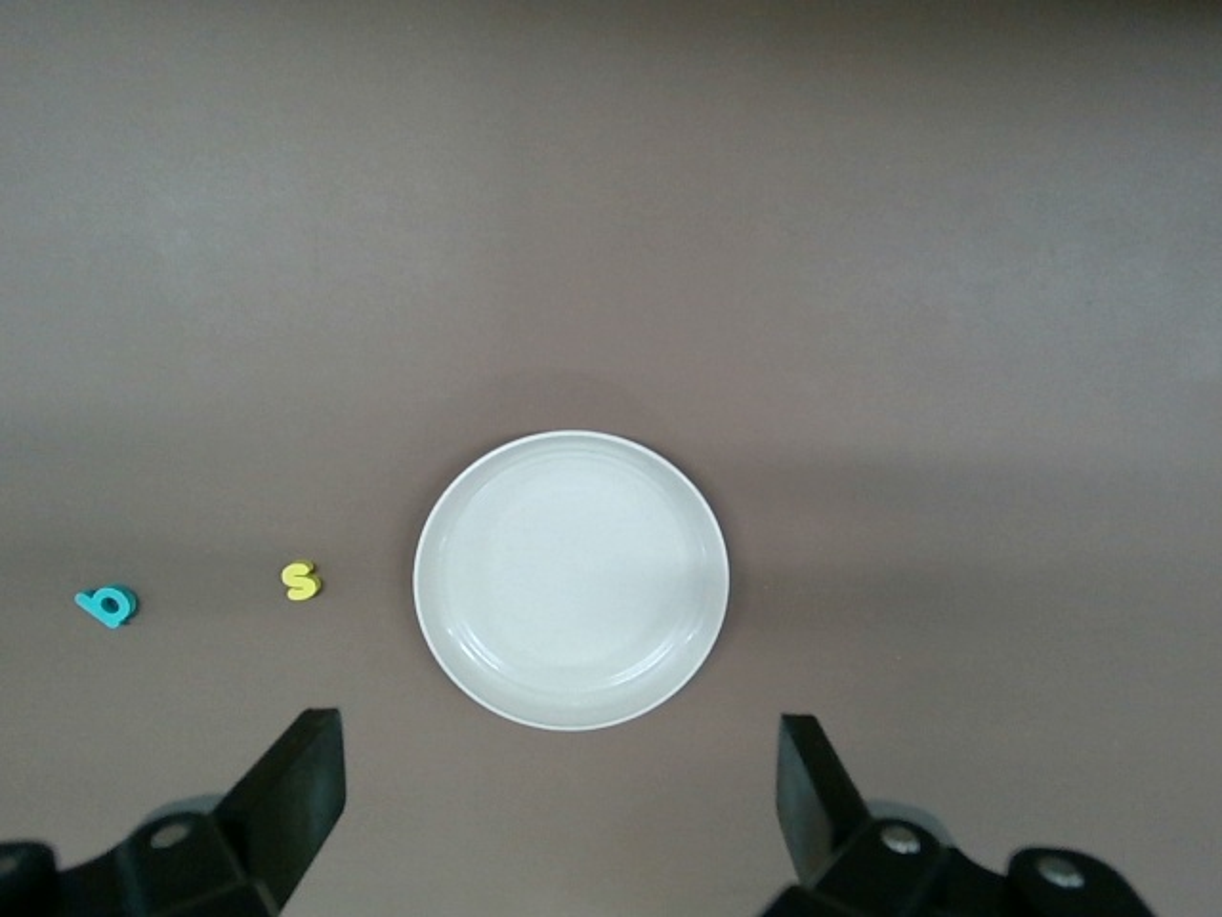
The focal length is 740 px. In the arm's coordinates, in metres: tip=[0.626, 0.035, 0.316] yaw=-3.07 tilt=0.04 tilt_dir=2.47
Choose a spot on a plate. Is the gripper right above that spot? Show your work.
Plate: at (569, 587)
Where the gripper would land: (578, 484)
Gap right in the image ≈ -0.007 m
Gap up in the image ≈ -0.070 m
Image right, in the arm's axes = (cos(yaw), sin(yaw)) = (cos(-3.07), sin(-3.07)) = (-0.997, -0.072)
Image up, in the arm's axes = (-sin(yaw), cos(yaw)) = (0.072, -0.997)
Move = gap right · image right + gap up · image up = -0.007 · (-0.997, -0.072) + (-0.070) · (0.072, -0.997) = (0.002, 0.070) m
Goal = tip + move = (0.626, 0.035) + (0.002, 0.070) = (0.628, 0.105) m
Length of the move = √(0.002² + 0.070²) = 0.070 m
Lined up (within 0.02 m)? 0.070 ≥ 0.02, so no
